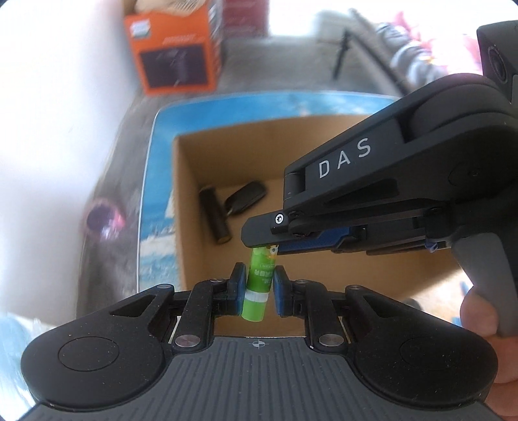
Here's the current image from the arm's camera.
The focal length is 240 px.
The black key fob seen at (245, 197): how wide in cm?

3.0 centimetres

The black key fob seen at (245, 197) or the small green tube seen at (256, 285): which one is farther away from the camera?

the black key fob

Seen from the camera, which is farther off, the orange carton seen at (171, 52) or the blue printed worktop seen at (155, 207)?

the orange carton

